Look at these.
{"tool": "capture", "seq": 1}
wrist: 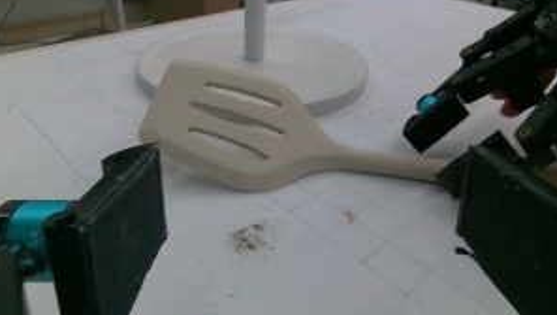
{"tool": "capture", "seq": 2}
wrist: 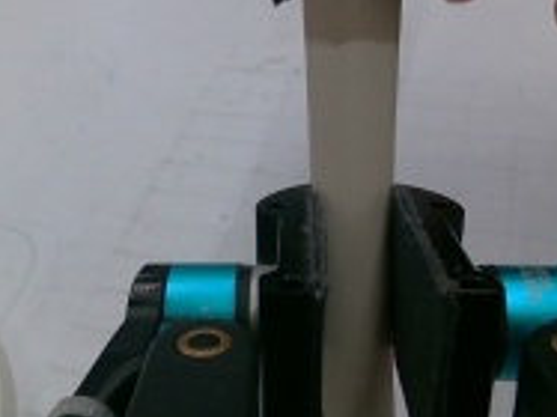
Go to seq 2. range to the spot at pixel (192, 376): 6 cm
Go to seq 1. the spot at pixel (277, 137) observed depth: 24 cm
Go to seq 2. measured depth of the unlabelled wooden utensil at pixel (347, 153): 9 cm
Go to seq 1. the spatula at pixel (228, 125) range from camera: 24 cm
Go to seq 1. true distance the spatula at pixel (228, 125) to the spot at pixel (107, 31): 220 cm
